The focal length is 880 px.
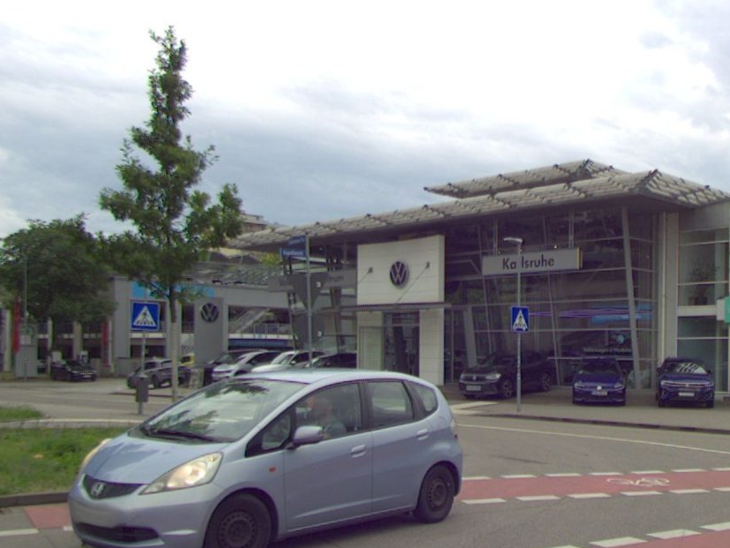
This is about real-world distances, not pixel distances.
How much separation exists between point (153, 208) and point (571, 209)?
21319 millimetres

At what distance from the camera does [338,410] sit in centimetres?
899

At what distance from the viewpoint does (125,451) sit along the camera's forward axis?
23.7 ft

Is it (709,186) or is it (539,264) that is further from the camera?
(539,264)

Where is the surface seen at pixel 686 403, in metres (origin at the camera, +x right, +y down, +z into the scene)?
(10.69, 4.12, 27.93)

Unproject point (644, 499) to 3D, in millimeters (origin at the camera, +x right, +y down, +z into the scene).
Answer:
(3215, 2491, 9639)

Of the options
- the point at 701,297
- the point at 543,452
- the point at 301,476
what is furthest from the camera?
the point at 701,297

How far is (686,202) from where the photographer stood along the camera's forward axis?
31.5 m

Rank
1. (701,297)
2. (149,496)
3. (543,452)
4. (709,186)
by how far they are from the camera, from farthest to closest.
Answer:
(701,297)
(709,186)
(543,452)
(149,496)

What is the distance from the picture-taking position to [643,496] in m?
9.91

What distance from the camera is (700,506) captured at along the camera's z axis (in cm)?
905

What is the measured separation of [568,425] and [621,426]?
135 cm

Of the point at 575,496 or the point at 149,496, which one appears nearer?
the point at 149,496

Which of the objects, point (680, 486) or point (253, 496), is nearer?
point (253, 496)

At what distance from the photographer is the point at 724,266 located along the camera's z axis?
31943mm

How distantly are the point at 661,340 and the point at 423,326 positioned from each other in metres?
10.1

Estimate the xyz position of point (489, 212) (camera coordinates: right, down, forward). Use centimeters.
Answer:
(500, -234, 3464)

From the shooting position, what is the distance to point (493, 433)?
19.0 metres

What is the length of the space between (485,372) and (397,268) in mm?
8982

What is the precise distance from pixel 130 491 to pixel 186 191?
29.3ft

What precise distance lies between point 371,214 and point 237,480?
31.0 metres

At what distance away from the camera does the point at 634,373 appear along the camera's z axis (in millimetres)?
32287

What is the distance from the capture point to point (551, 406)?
27405 mm
